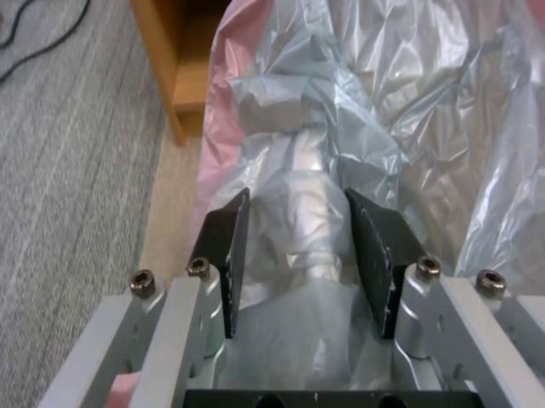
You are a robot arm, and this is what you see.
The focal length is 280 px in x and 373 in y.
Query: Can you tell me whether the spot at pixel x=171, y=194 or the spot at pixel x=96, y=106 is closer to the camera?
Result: spot at pixel x=171, y=194
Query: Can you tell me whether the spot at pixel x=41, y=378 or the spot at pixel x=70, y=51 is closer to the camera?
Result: spot at pixel x=41, y=378
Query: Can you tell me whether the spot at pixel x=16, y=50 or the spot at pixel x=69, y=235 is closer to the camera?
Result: spot at pixel x=69, y=235
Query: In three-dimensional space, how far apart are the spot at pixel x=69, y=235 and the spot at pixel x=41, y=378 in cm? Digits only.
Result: 14.9
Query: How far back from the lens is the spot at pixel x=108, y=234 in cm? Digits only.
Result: 41.3
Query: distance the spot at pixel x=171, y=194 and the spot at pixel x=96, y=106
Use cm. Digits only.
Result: 23.8
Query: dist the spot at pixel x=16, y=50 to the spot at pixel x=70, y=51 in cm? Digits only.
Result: 11.8
